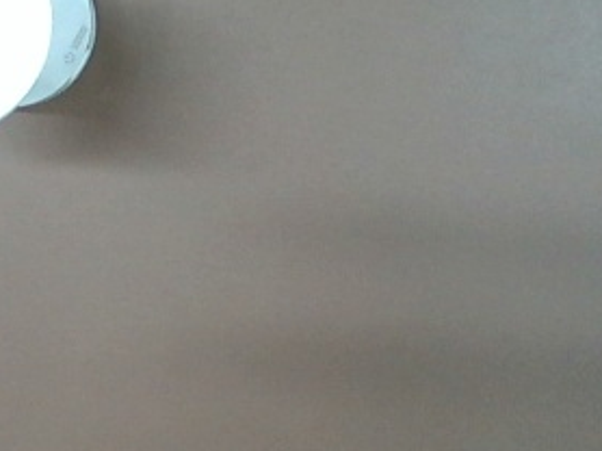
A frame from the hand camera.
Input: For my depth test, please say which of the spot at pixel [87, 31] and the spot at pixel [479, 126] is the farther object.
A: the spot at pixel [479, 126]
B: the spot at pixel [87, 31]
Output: A
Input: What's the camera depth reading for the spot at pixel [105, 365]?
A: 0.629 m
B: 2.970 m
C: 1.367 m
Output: A
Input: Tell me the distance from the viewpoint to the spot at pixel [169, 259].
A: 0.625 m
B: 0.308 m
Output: A
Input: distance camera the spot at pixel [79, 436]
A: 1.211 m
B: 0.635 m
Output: B
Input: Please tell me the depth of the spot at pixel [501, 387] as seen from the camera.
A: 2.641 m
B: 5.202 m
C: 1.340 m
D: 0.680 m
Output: D
